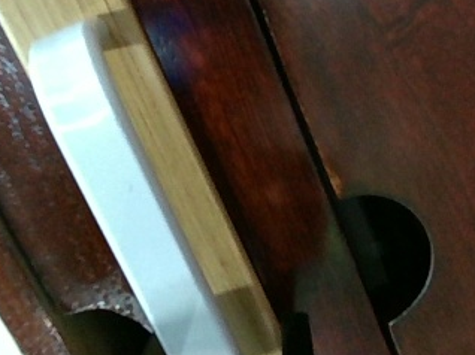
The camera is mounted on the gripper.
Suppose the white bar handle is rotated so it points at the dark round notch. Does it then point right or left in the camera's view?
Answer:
Right.
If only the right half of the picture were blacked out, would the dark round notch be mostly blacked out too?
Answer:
Yes.
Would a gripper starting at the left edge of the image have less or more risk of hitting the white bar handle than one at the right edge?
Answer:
More.
